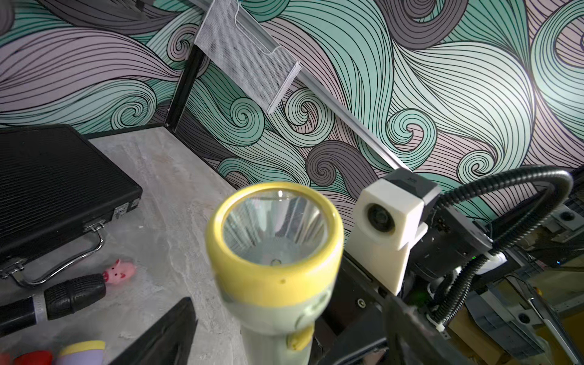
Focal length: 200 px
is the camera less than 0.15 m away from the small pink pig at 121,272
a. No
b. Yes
a
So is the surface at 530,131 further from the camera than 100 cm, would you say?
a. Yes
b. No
b
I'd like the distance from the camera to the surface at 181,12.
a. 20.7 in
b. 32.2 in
a
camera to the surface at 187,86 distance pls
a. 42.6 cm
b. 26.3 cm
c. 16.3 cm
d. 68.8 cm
d
